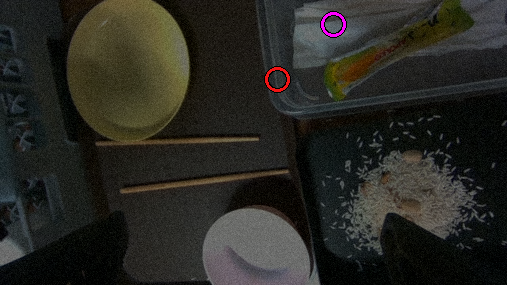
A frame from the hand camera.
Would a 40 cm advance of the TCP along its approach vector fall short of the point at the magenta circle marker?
no

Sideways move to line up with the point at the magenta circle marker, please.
right 8.1 cm

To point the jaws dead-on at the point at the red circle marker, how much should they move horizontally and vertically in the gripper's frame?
right 2.1 cm, then up 3.0 cm

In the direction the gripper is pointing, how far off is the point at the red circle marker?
~14.2 cm

